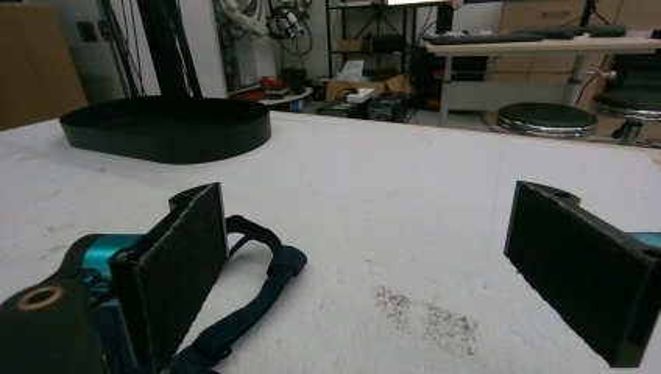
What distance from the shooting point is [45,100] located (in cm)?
163.9

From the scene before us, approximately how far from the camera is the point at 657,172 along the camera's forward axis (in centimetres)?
28.7

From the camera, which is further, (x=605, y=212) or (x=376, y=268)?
(x=605, y=212)

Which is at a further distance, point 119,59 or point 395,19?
point 395,19

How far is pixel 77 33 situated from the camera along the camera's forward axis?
2018mm

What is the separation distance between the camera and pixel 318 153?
14.22 inches

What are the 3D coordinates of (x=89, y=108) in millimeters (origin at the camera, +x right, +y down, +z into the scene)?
(-353, -115, 494)

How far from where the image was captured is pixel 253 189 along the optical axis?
0.962 ft

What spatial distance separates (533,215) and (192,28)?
259.5 cm

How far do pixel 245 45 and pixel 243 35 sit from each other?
0.878 feet

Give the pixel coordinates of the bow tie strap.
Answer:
(267, 284)

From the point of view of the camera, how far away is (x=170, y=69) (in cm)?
127.4

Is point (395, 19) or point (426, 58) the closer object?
point (426, 58)

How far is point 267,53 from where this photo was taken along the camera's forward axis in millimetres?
3320

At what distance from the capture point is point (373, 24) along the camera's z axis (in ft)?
10.613

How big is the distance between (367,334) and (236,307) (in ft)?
0.225

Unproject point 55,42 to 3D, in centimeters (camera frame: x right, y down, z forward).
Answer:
(-132.9, -69.5, 162.7)
